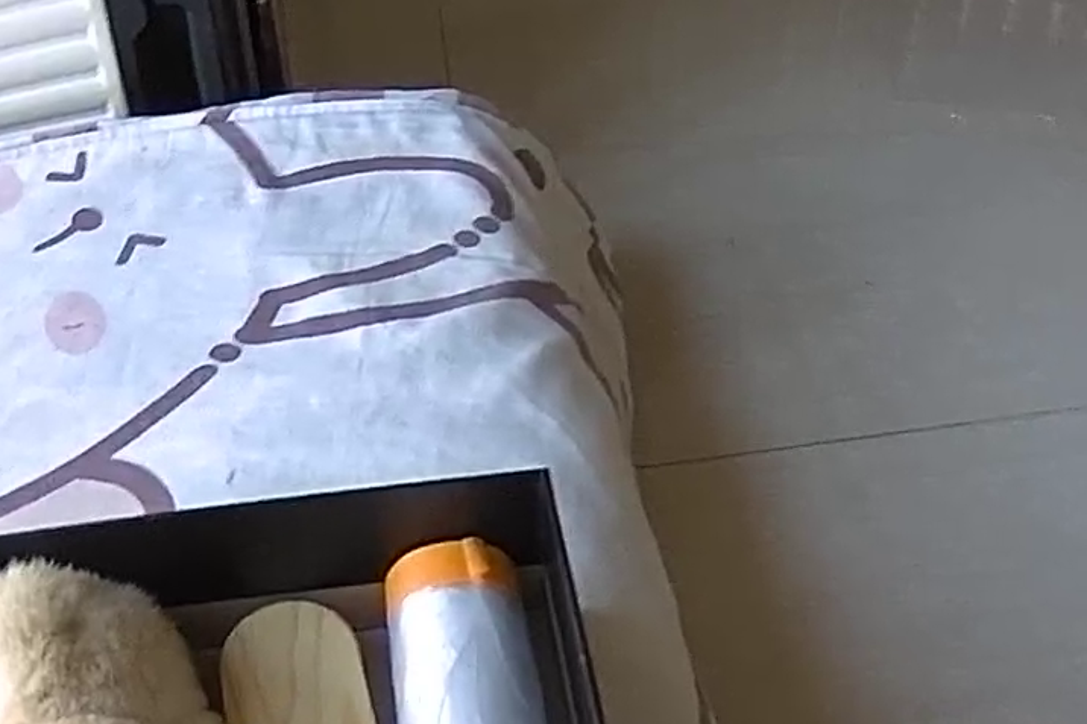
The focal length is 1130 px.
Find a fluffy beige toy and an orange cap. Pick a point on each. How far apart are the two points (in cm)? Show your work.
Fluffy beige toy: at (59, 692), depth ≈ 25.9 cm
Orange cap: at (457, 562), depth ≈ 33.3 cm
Difference across the image ≈ 10.0 cm
Depth difference = 33.3 − 25.9 = 7.4 cm
Total distance = √(difference across the image² + depth difference²) = √(10.0² + 7.4²) = 12.4 cm
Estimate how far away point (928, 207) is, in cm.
83.9
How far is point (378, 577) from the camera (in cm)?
34.5
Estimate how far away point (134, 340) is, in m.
0.45
